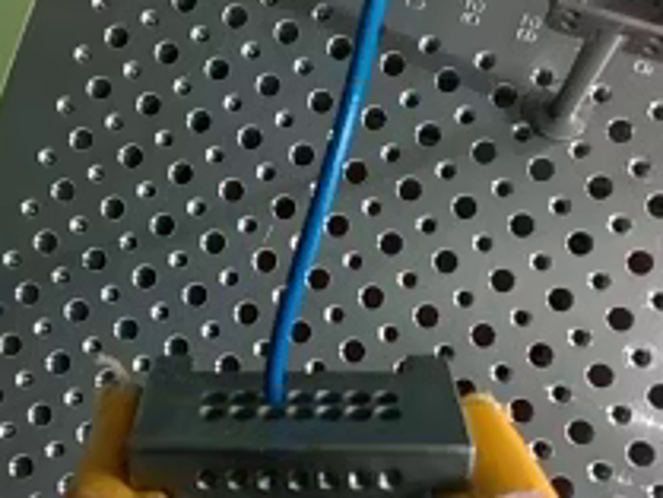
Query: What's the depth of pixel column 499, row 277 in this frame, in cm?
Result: 33.4cm.
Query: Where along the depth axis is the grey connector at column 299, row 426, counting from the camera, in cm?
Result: 12.0cm.
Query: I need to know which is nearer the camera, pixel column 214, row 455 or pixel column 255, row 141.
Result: Pixel column 214, row 455.
